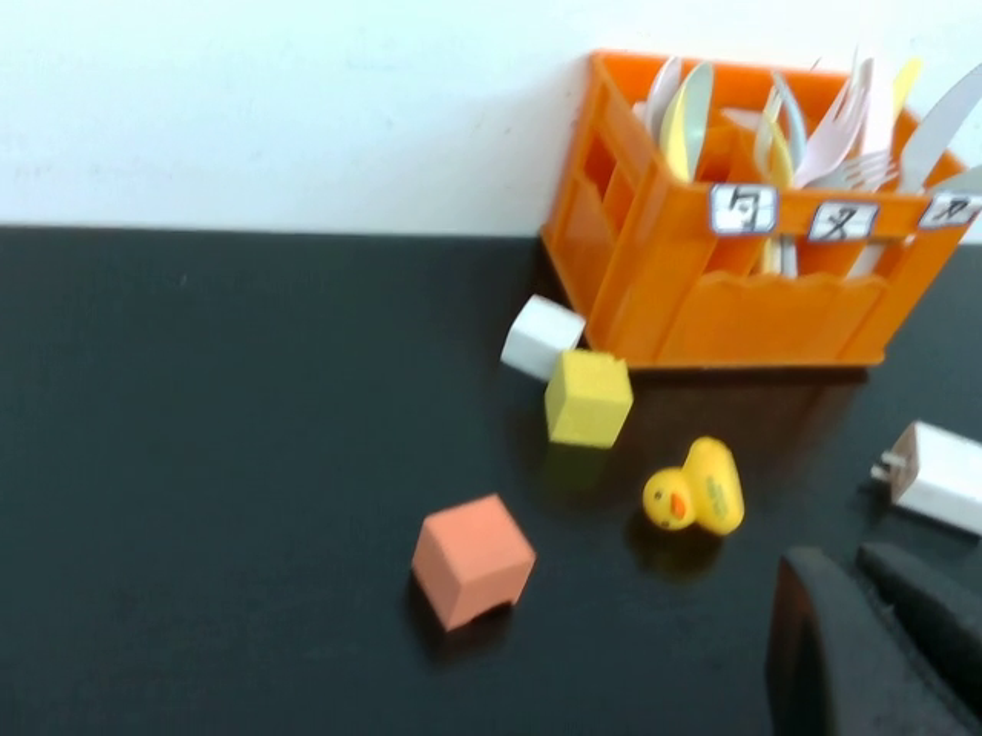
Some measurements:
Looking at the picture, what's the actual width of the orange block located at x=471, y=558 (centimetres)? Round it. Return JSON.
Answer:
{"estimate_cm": 5}
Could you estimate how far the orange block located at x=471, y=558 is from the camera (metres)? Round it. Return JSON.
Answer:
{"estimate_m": 0.40}
